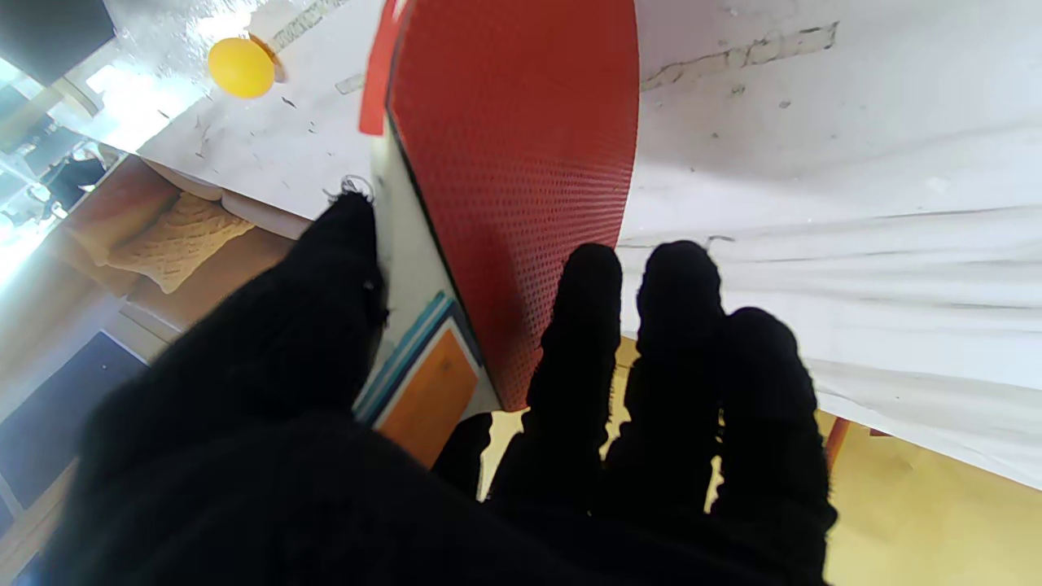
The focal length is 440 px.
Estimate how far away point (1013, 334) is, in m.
0.22
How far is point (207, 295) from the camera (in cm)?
70.6
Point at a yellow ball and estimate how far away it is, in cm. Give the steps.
Location: (240, 63)
Edges: (226, 90), (256, 44)
Apparent span = √((256 − 226)² + (90 − 44)²) = 55 px
Actual span ≈ 3.8 cm
Depth = focal length × actual span ÷ apparent span = 440 × 3.8 ÷ 55 = 30.4 cm
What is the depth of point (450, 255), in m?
0.09
